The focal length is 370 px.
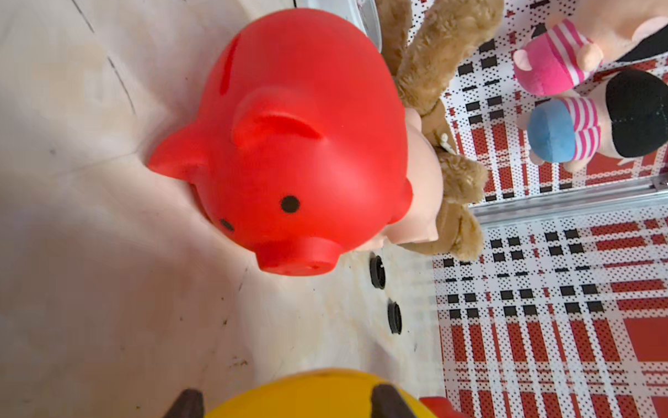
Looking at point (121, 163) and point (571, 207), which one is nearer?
point (121, 163)

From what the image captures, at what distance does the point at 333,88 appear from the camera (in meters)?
0.14

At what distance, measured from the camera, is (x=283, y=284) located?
0.25 metres

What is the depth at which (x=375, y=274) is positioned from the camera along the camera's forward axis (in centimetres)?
43.4

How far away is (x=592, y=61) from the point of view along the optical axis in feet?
1.53

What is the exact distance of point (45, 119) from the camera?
0.12 meters

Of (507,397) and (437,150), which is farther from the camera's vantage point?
(507,397)

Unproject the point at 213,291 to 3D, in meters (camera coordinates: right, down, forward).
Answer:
(-0.062, 0.039, 0.183)

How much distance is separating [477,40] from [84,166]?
372 mm

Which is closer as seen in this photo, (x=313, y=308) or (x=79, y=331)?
(x=79, y=331)

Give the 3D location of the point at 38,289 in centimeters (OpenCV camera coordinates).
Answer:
(-9.4, 2.4, 10.7)

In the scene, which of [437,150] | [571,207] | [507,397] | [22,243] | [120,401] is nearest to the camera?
[22,243]

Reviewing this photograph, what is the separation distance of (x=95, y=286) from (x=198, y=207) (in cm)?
6.5

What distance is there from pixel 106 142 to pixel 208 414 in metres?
0.10

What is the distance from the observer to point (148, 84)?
162mm

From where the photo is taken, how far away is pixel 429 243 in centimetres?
48.6

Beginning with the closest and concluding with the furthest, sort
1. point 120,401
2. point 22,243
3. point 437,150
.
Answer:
point 22,243, point 120,401, point 437,150

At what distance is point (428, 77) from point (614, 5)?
234mm

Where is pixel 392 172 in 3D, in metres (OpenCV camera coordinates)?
(0.024, -0.015, 0.166)

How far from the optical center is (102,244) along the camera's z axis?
0.426 feet

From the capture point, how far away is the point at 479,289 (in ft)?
2.81

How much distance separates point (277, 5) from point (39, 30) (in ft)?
0.76

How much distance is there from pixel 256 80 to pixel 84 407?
4.89 inches
